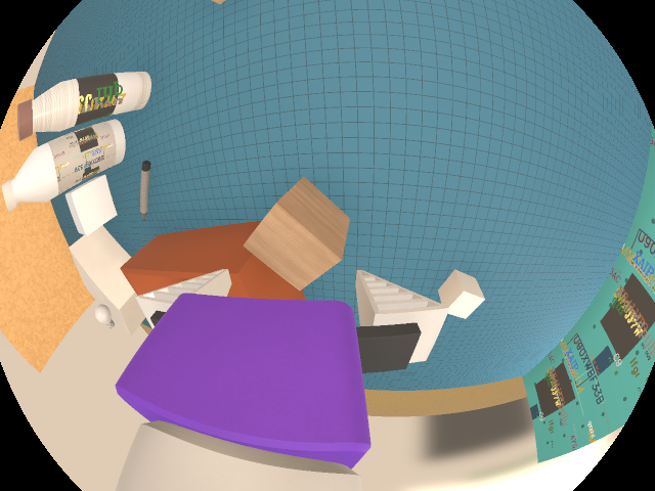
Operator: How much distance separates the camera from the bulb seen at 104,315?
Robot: About 8.9 inches.
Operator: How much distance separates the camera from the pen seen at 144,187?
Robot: About 7.1 inches.
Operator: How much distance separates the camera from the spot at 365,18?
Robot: About 3.3 inches.
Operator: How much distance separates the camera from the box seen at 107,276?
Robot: About 8.9 inches.
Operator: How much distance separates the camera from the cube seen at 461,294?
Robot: About 6.1 inches.
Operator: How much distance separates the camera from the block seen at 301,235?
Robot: About 4.8 inches.
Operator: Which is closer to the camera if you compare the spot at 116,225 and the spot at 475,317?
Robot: The spot at 475,317.
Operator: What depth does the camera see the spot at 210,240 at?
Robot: About 6.7 inches.
